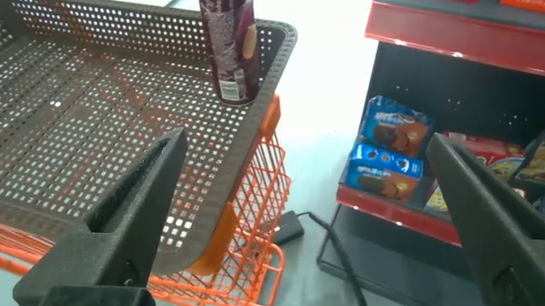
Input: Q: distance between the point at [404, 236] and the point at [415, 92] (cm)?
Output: roughly 51.5 cm
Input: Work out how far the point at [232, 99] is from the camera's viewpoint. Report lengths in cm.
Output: roughly 40.6 cm
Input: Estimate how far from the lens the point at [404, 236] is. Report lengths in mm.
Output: roughly 980 mm
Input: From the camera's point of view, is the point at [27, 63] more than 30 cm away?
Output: yes
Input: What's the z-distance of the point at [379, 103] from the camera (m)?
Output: roughly 0.687 m
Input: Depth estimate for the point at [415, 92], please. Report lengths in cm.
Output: roughly 66.9 cm
